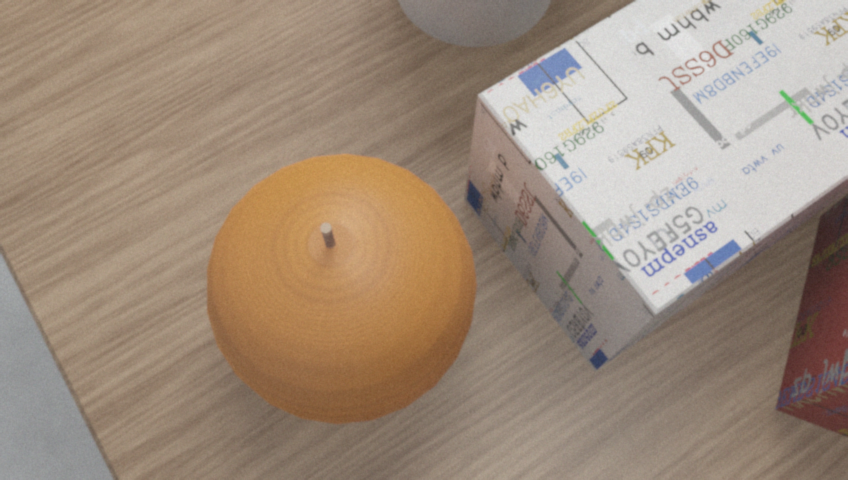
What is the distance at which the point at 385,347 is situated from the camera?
7.29 inches

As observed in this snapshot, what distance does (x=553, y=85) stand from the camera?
201 millimetres

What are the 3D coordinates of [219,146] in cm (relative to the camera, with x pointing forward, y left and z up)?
(27.1, 7.1, 3.3)

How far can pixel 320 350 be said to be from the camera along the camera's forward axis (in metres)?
0.183

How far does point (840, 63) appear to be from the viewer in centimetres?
20.4

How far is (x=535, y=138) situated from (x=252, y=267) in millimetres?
77

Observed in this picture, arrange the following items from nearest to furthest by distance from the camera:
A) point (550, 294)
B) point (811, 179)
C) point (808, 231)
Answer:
point (811, 179), point (550, 294), point (808, 231)

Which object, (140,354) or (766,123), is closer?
(766,123)

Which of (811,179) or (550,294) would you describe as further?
(550,294)

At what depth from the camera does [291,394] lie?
19.1cm

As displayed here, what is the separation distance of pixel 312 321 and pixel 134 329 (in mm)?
93

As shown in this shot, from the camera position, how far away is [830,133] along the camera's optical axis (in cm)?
19.7

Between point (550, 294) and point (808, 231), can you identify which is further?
point (808, 231)

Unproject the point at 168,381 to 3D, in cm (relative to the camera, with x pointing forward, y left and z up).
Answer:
(24.1, 7.9, -4.4)

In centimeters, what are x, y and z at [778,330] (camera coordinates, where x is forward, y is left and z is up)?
(24.8, -11.3, -2.9)

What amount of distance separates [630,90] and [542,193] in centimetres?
3.5

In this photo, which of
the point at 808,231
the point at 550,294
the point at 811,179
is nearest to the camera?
the point at 811,179

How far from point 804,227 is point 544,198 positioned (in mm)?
114

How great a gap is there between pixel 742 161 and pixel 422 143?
112mm

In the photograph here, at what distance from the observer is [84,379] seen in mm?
241

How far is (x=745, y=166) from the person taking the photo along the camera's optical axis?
19.3cm

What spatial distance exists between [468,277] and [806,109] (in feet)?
0.317

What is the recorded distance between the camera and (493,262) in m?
0.256
